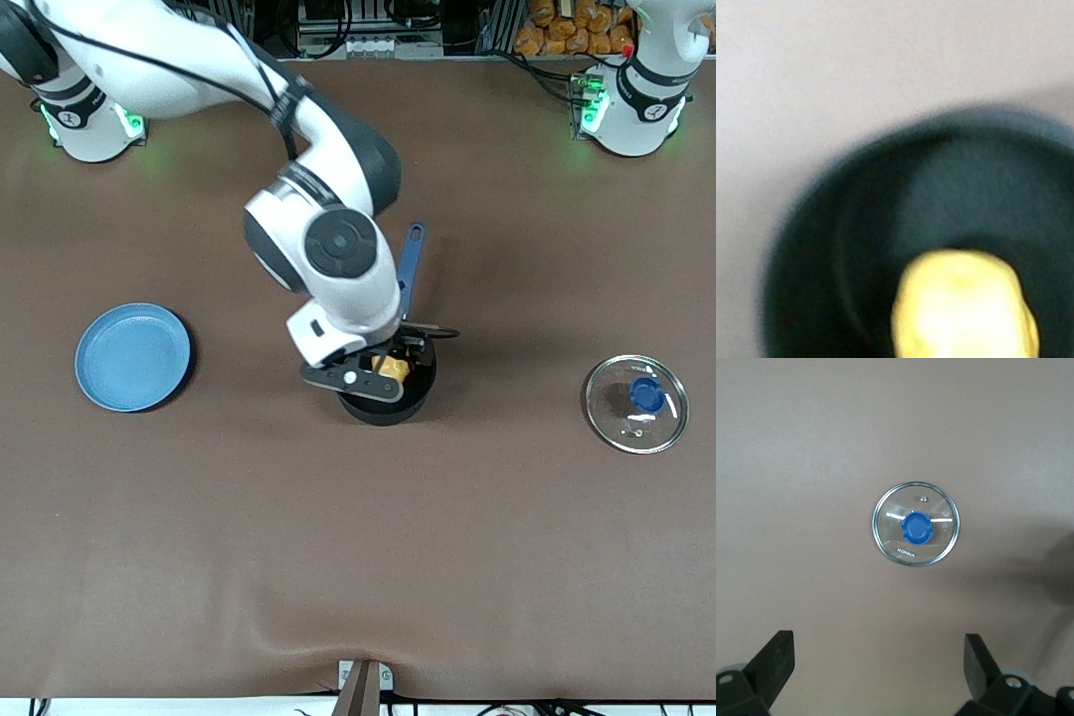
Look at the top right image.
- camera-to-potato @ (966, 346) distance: 12 in
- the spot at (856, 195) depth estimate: 14 in
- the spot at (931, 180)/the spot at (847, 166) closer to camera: the spot at (847, 166)
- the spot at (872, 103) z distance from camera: 13 in
